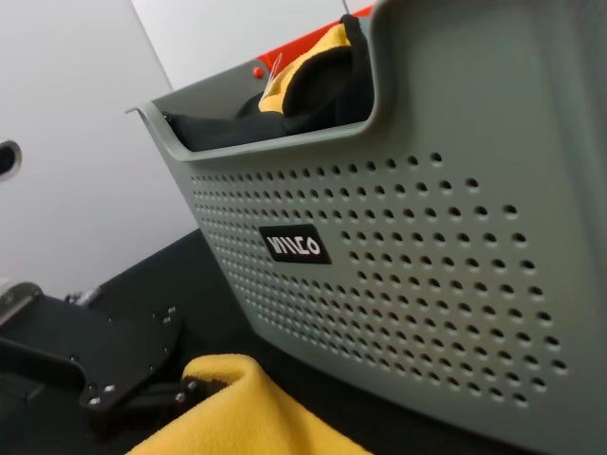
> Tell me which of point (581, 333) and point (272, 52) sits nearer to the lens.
point (581, 333)
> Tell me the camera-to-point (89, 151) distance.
29.9 in
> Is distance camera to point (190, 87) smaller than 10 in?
nope
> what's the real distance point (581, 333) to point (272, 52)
14.2 in
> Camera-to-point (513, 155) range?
6.7 in
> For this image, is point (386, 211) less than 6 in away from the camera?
nope
